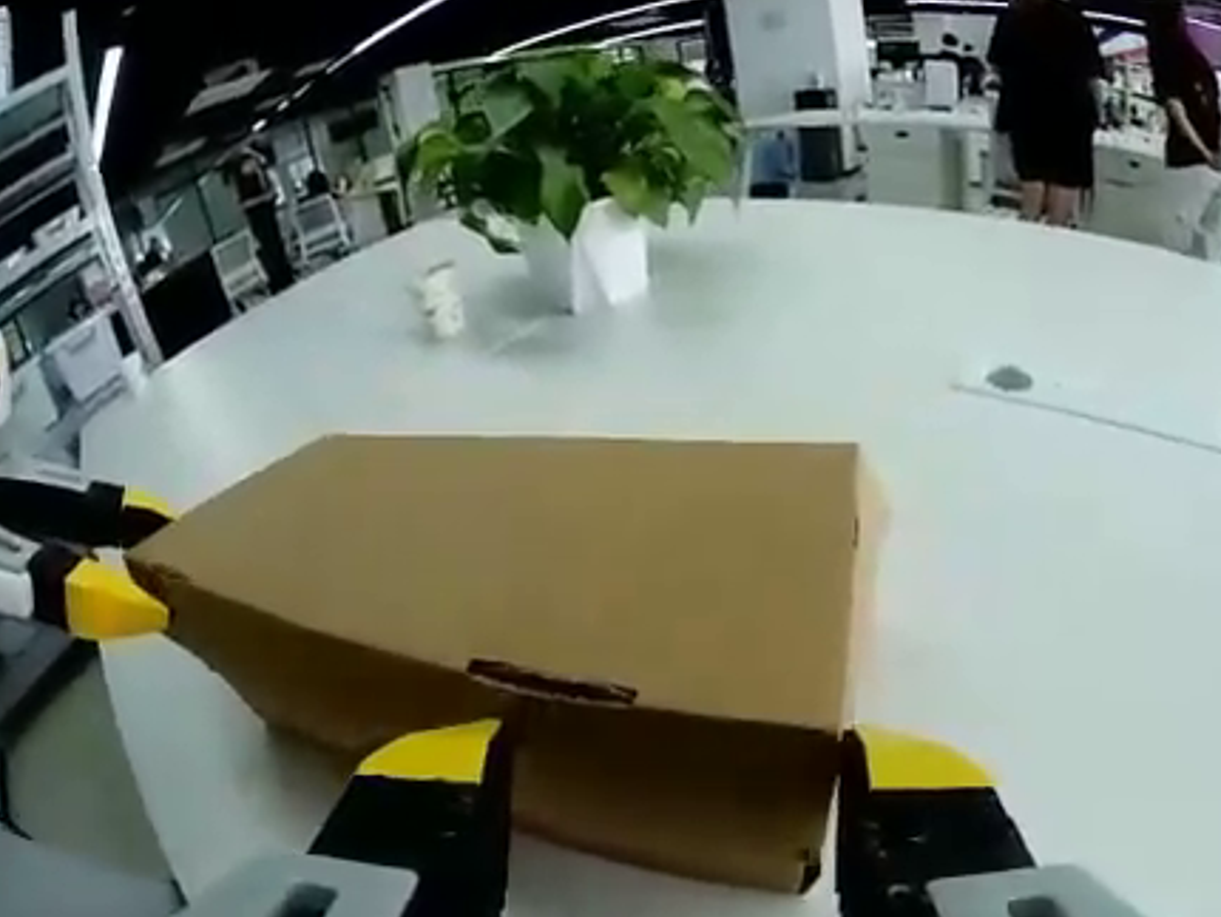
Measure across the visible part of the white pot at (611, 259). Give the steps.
Actual span ≈ 13.8 cm
Edges: (534, 279), (646, 238)
Apparent span = √((646 − 534)² + (279 − 238)²) = 119 px
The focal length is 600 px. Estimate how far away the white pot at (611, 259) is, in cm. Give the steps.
Depth = focal length × actual span / apparent span = 600 × 13.8 / 119 = 69.6 cm
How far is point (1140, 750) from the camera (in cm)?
17.3
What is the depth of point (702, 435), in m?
0.427
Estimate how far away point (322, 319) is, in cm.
93.4
